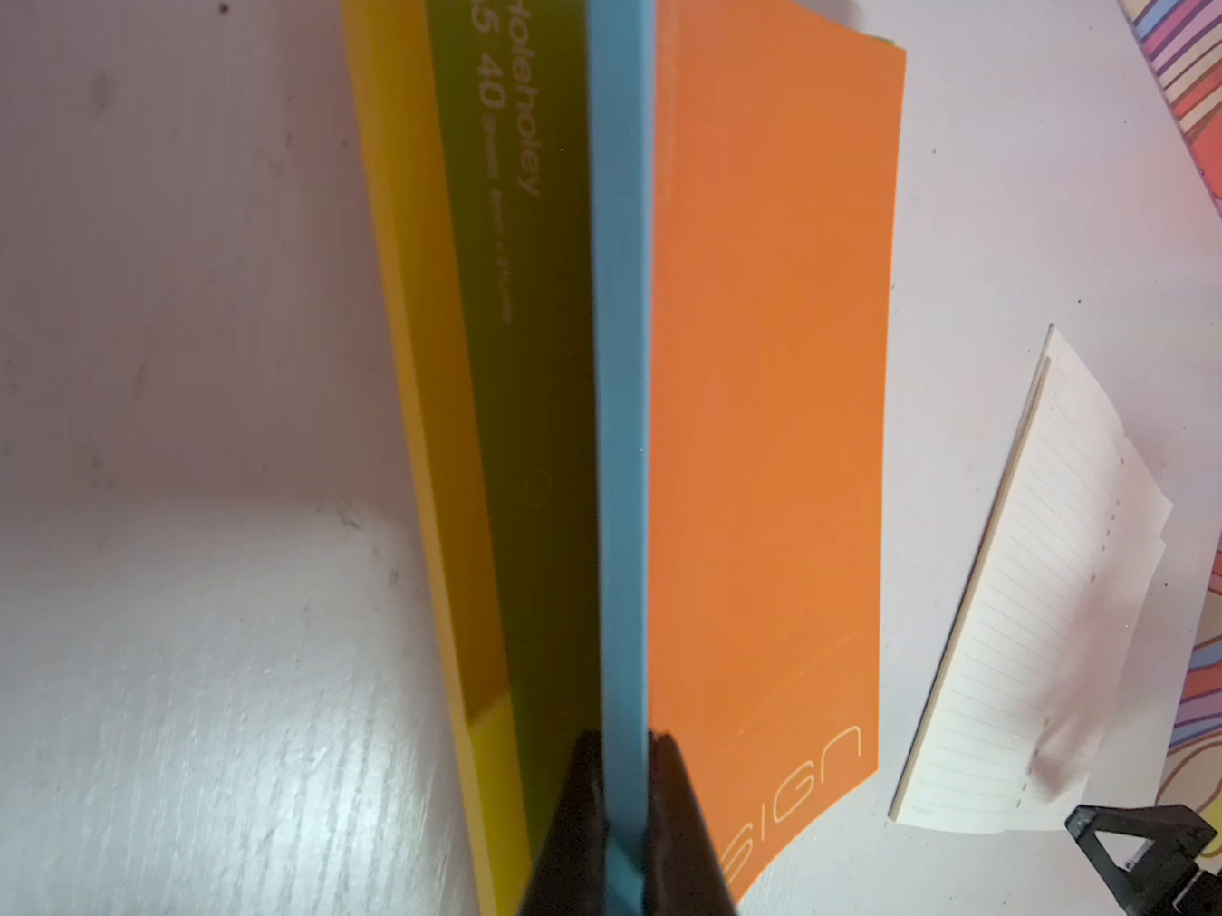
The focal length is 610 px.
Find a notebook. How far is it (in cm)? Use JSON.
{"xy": [1022, 700], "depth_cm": 34.1}
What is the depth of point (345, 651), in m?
0.12
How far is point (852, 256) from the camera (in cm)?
16.1
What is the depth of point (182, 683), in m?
0.10
